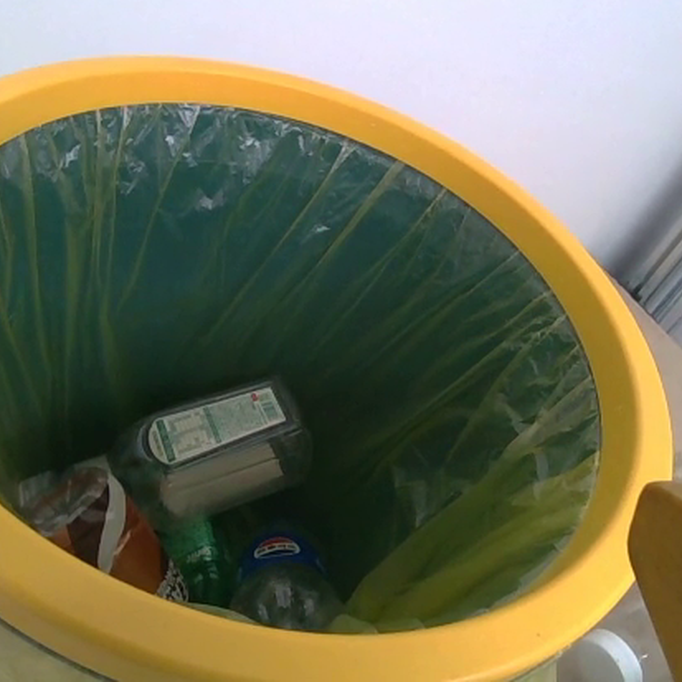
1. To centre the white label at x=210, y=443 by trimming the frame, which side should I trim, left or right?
right
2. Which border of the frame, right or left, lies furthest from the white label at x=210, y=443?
right
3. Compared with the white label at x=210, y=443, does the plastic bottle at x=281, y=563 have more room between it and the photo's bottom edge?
no
